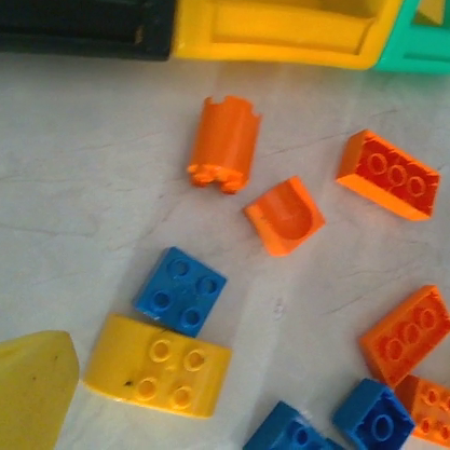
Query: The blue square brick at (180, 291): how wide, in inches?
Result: 1.2
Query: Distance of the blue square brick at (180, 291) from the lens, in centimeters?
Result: 19.5
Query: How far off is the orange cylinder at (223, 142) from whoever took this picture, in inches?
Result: 8.1
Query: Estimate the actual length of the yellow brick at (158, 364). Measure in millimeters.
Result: 61
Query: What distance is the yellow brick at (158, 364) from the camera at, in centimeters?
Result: 18.4
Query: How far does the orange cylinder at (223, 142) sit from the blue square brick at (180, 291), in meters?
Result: 0.073
